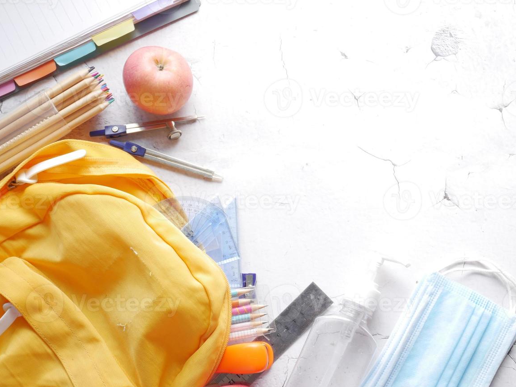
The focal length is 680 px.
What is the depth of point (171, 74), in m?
0.679
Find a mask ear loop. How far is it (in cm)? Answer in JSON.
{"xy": [491, 271], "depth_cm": 70.8}
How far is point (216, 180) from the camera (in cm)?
71.9
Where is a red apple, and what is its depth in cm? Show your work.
Location: (158, 79)
Opposite edges: (129, 56), (185, 102)
Apparent size = sqrt((185 - 129)**2 + (102 - 56)**2) = 72 px
True size ~ 7.3 cm
Distance = focal length * true size / apparent size = 680 * 7.3 / 72 = 68.9 cm
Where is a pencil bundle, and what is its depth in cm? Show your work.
Location: (247, 315)
Opposite edges: (243, 288), (248, 338)
Apparent size = sqrt((248 - 243)**2 + (338 - 288)**2) = 50 px
True size ~ 5.1 cm
Distance = focal length * true size / apparent size = 680 * 5.1 / 50 = 69.4 cm
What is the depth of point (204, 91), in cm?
72.9
